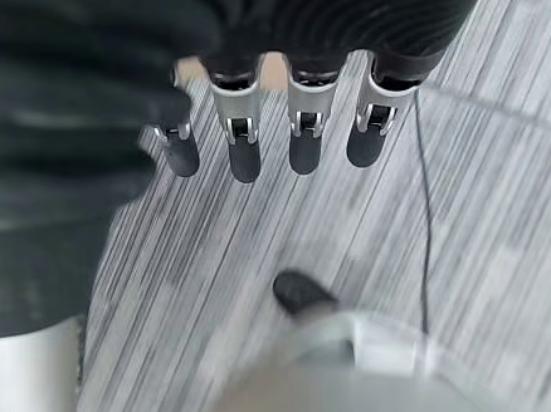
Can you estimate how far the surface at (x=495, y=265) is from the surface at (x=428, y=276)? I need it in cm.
approximately 8.9 cm

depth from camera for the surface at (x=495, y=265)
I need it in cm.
approximately 59.1 cm

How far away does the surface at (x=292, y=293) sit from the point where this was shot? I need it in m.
approximately 0.587 m

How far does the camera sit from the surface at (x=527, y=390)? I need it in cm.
approximately 55.9 cm

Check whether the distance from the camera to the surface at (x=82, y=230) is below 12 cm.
yes

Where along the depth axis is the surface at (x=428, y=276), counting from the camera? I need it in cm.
approximately 59.3 cm

